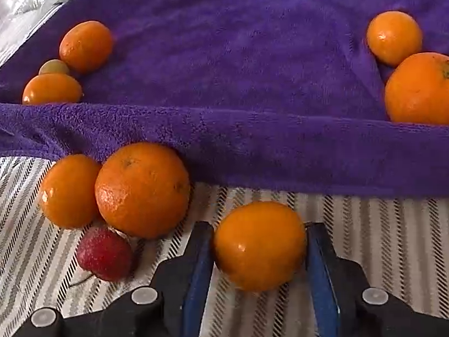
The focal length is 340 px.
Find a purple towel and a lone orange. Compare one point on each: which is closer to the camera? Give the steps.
Purple towel: pixel (253, 58), depth ≈ 20.8 cm
Lone orange: pixel (259, 245), depth ≈ 10.5 cm
Comparison: 10.5 < 20.8
Closer to the camera: lone orange
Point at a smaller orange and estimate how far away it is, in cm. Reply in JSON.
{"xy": [69, 191], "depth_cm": 13.0}
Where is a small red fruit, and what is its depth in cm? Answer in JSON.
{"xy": [104, 254], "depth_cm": 11.9}
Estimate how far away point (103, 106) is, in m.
0.145
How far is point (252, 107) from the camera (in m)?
0.180
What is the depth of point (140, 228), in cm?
12.7
